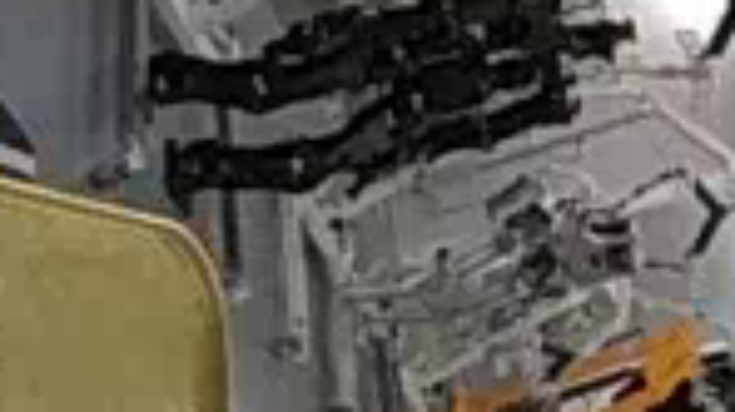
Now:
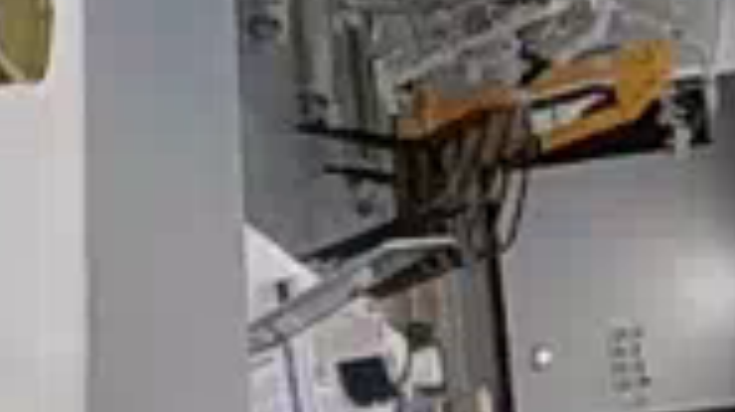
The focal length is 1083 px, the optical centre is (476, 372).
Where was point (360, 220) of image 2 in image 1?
out of view
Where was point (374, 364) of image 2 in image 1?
out of view
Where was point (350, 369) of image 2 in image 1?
out of view
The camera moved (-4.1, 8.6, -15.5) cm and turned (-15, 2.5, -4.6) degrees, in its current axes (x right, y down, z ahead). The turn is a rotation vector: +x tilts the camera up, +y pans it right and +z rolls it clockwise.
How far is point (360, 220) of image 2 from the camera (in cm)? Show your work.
In image 1: out of view, so can't triangulate
Depth by eye ~ 497.4 cm
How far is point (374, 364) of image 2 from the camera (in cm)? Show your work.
In image 1: out of view, so can't triangulate
Depth by eye ~ 145.1 cm
